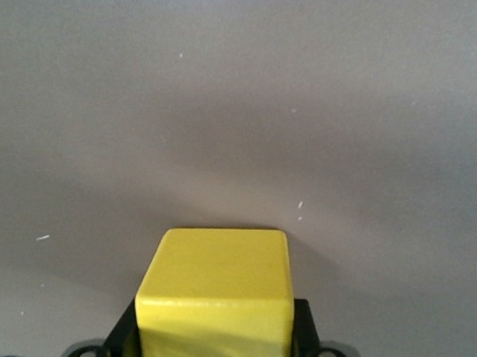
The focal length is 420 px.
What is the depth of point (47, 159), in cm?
16.3
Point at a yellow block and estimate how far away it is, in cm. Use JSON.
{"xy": [215, 300], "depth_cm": 12.8}
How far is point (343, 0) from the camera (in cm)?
13.8
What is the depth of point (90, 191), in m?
0.167
